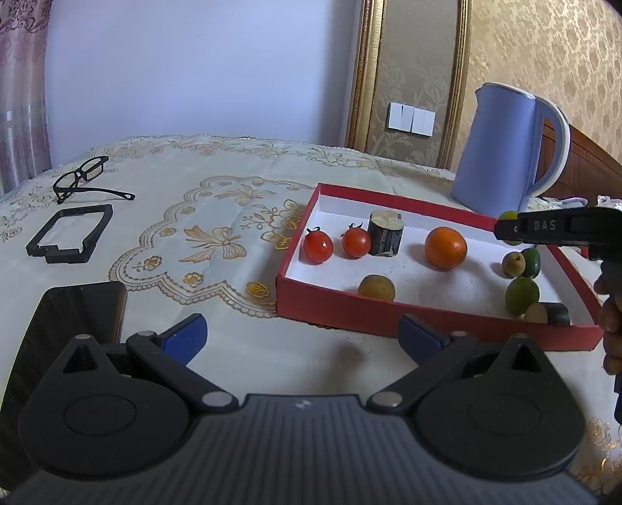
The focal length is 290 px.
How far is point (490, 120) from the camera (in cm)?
37.0
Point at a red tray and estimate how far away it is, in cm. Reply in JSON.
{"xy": [463, 298], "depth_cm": 22.3}
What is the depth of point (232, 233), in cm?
28.1
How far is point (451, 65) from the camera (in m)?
0.765
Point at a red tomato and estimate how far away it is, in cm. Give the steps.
Position in the image: (318, 244)
Edge pixels: (313, 229), (322, 262)
Size in pixels = sqrt((322 - 313)^2 + (262 - 229)^2) = 34 px
True size ≈ 2.8 cm
Depth = focal length * true size / size in pixels = 290 * 2.8 / 34 = 23.9 cm
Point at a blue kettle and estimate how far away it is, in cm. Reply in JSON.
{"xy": [495, 176], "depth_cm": 38.8}
